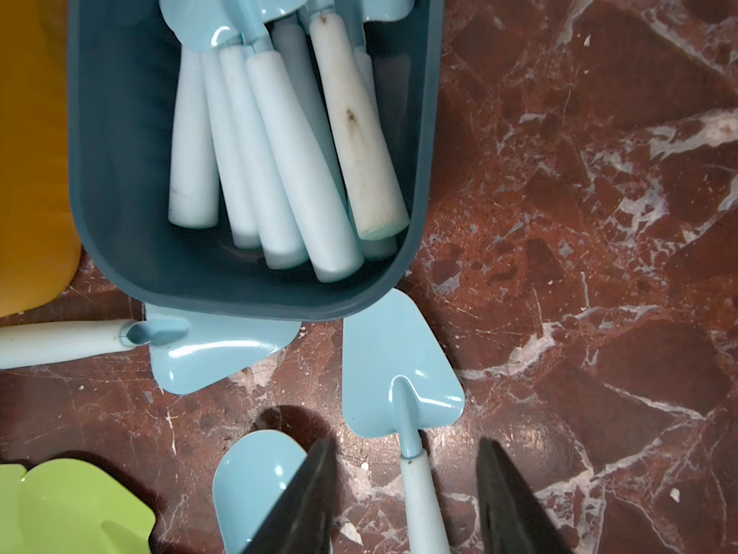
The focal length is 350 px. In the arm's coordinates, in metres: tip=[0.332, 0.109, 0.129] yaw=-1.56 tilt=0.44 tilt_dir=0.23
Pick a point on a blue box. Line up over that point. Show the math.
Blue box: at (119, 262)
Going straight down, the gripper lands at: (426, 339)
Gap right in the image ≈ -0.145 m
Gap up in the image ≈ 0.042 m
Image right, in the arm's axes = (cos(yaw), sin(yaw)) = (cos(-1.56), sin(-1.56)) = (0.011, -1.000)
Image up, in the arm's axes = (-sin(yaw), cos(yaw)) = (1.000, 0.011)
Move = gap right * image right + gap up * image up = -0.145 * (0.011, -1.000) + 0.042 * (1.000, 0.011) = (0.040, 0.145) m
Goal = tip + move = (0.332, 0.109) + (0.040, 0.145) = (0.372, 0.254) m
Length of the move = sqrt(0.040^2 + 0.145^2) = 0.150 m
Already lined up (within 0.02 m)? 0.150 >= 0.02, so no
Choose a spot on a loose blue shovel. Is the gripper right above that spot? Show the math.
Loose blue shovel: at (402, 371)
Going straight down, the gripper lands at: (426, 339)
Gap right in the image ≈ -0.014 m
Gap up in the image ≈ -0.021 m
Image right, in the arm's axes = (cos(yaw), sin(yaw)) = (cos(-1.56), sin(-1.56)) = (0.011, -1.000)
Image up, in the arm's axes = (-sin(yaw), cos(yaw)) = (1.000, 0.011)
Move = gap right * image right + gap up * image up = -0.014 * (0.011, -1.000) + (-0.021) * (1.000, 0.011) = (-0.021, 0.014) m
Goal = tip + move = (0.332, 0.109) + (-0.021, 0.014) = (0.311, 0.123) m
Length of the move = sqrt((-0.021)^2 + 0.014^2) = 0.025 m
Lined up (within 0.02 m)? 0.025 >= 0.02, so no
